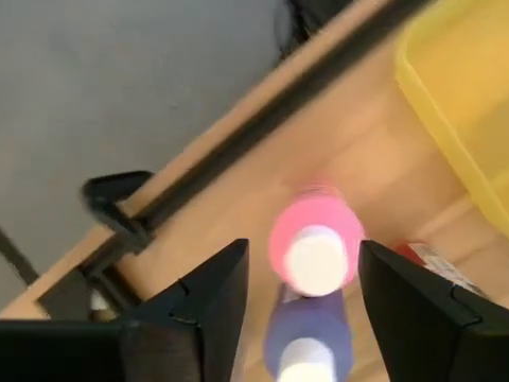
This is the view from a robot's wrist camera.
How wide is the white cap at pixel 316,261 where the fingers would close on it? 1.0 inches
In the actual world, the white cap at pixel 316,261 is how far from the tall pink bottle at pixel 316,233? 0.5 inches
